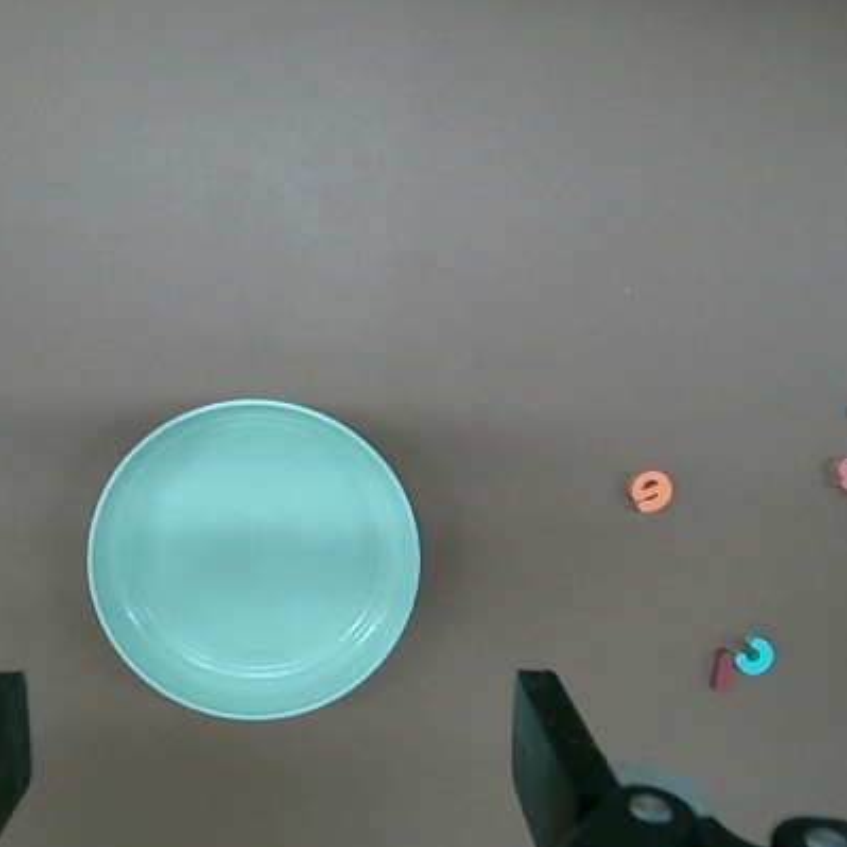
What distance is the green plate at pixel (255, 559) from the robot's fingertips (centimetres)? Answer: The straight-line distance between the gripper tips and the green plate is 36 cm.
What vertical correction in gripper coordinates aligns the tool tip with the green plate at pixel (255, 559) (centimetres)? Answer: The TCP, moving up or down in the tool frame to center on the green plate at pixel (255, 559), needs to go 8 cm down.
